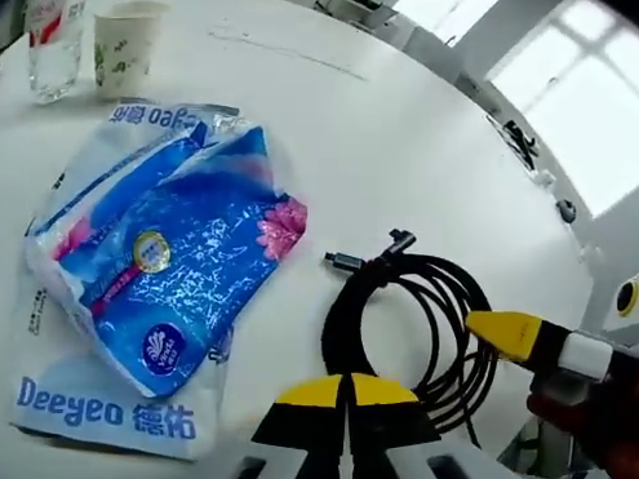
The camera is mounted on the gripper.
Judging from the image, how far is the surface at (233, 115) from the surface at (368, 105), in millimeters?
It comes to 243 mm.

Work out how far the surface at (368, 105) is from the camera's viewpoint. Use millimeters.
Around 355 mm.

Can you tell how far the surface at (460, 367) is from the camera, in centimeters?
It's 14.6 cm away.

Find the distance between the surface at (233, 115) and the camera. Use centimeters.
I'd estimate 17.8 cm.

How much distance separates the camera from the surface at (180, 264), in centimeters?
11.6 cm, roughly.

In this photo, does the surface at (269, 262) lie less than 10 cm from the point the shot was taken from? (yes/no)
no

